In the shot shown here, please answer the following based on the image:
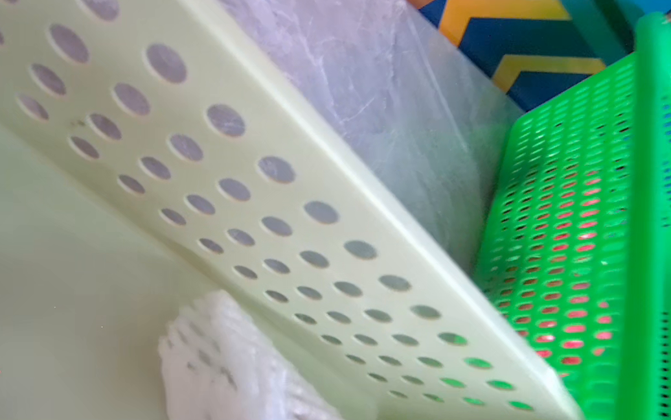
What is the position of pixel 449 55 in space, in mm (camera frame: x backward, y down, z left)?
(-317, -99, -75)

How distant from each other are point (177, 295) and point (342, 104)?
129 millimetres

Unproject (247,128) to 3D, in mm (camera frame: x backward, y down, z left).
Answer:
(-85, -15, 18)

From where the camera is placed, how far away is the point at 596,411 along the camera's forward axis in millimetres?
162

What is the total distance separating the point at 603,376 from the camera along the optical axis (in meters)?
0.170

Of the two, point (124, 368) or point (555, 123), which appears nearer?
point (124, 368)

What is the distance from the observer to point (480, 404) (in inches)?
6.36

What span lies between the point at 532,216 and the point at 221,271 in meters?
0.193

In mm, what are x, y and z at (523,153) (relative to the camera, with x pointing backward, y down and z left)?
(-321, -36, -124)

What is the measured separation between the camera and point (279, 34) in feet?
0.656

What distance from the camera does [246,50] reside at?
0.075m

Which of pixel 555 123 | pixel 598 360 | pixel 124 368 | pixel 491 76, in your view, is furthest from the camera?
pixel 491 76

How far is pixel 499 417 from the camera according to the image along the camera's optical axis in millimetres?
163

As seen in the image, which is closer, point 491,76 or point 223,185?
point 223,185

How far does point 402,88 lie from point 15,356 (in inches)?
9.03

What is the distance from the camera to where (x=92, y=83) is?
0.086 meters

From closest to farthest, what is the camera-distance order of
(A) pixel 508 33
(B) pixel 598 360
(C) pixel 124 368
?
(C) pixel 124 368 → (B) pixel 598 360 → (A) pixel 508 33

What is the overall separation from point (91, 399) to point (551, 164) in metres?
0.272

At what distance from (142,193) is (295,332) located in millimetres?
78

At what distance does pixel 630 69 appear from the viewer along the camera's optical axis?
0.292m

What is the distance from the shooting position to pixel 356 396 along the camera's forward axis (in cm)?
19.1

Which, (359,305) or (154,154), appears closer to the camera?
(154,154)
